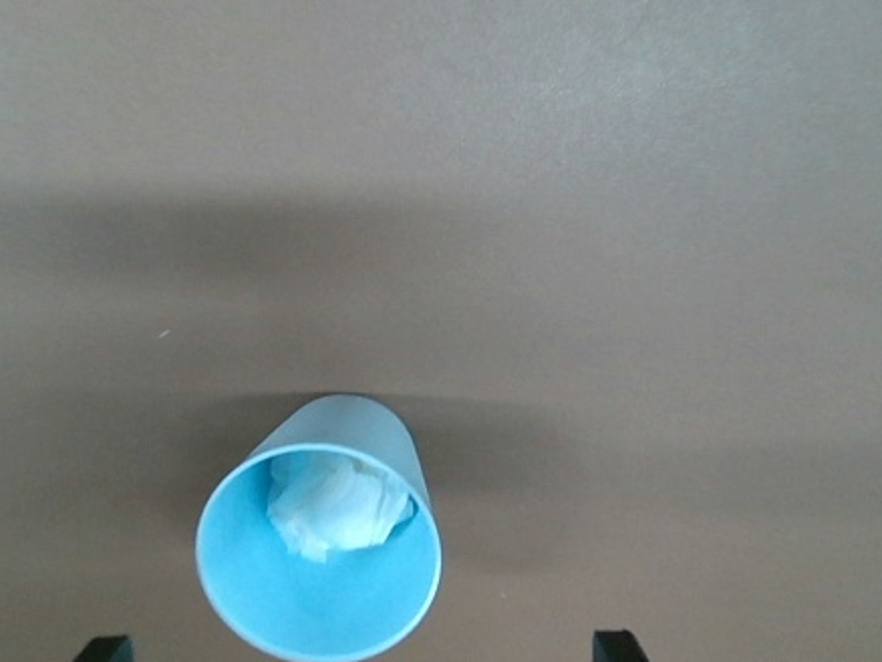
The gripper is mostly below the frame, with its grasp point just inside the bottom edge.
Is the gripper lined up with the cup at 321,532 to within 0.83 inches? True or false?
False.
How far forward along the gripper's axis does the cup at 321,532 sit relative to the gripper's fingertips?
5.1 inches.
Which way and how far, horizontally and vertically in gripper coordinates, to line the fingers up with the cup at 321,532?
Left: 1.0 inches, down: 0.8 inches.
